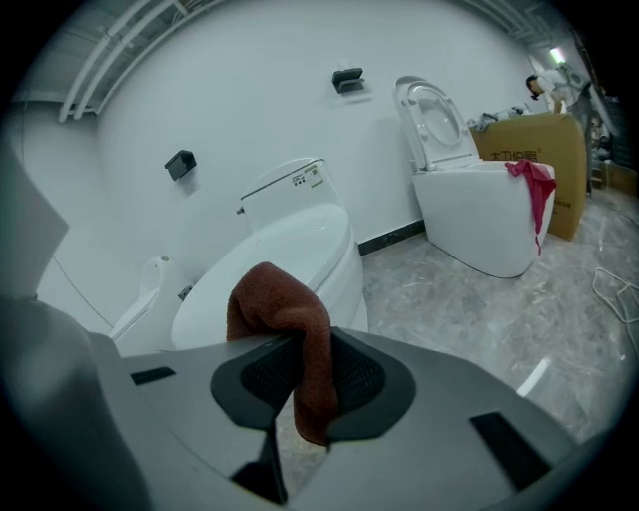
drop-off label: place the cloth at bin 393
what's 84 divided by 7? 12
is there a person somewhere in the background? yes, there is
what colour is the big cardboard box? brown
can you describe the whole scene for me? a gripper is holding a brown cloth in a room with white walls and a grey marbled floor. there are white toilets along the wall, one with its lid up and a pinkish-red cloth draped over it. a big cardboard box and a person are in the background.
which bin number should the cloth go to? bin 393
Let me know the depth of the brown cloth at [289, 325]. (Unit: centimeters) 8.9
